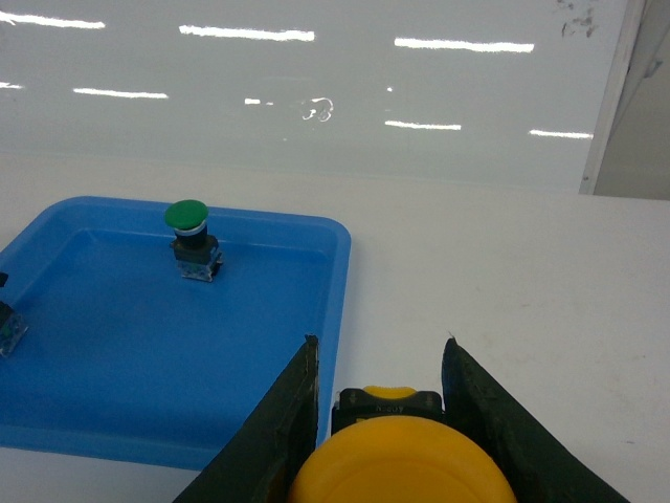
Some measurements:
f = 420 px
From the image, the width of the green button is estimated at 3.7 centimetres.
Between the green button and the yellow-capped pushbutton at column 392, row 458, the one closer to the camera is the yellow-capped pushbutton.
